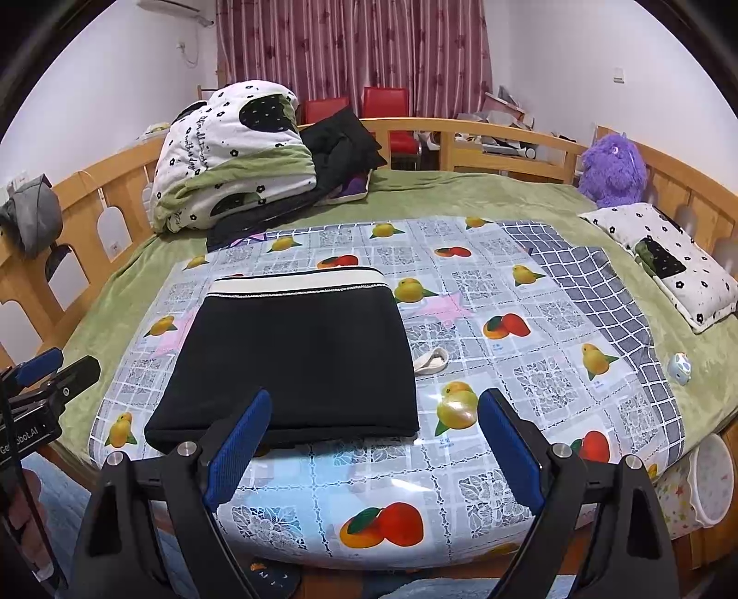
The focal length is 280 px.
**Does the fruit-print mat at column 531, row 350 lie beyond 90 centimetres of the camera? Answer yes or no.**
No.

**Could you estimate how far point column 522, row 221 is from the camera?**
71 centimetres.

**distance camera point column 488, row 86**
The depth is 175 centimetres.

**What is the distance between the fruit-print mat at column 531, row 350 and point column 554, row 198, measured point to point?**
Around 92 centimetres.

